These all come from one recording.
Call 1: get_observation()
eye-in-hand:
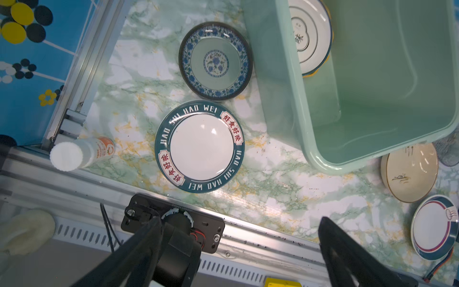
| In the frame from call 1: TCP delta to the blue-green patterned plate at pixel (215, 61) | left by 47 millimetres; up by 65 millimetres; forward by 314 millimetres |
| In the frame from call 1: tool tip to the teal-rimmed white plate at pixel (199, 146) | 270 millimetres |
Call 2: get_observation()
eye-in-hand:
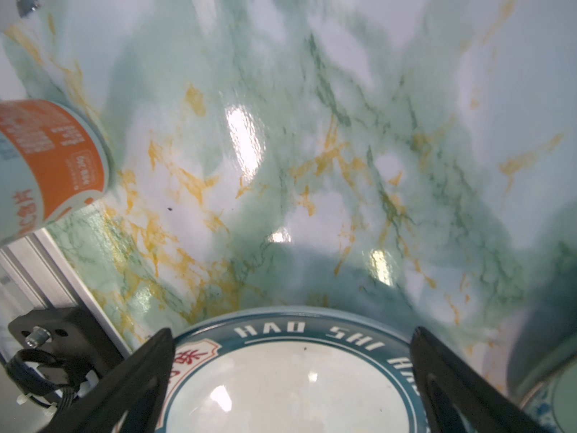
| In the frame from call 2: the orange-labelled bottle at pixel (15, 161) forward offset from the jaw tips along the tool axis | 10 millimetres |
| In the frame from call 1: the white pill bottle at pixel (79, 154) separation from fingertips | 277 millimetres |
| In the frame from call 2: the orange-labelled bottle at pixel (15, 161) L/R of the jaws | left |
